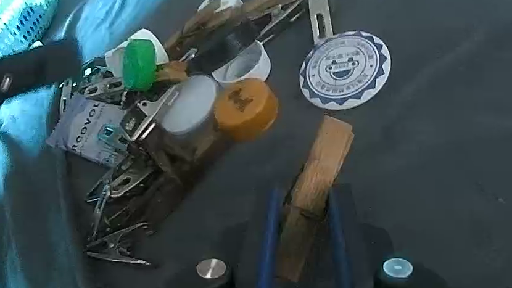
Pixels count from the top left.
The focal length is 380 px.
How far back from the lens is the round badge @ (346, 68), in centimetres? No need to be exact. 18
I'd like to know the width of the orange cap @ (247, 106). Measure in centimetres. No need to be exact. 3
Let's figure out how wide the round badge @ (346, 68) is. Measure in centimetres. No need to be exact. 5
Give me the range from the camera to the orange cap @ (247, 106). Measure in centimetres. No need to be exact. 18
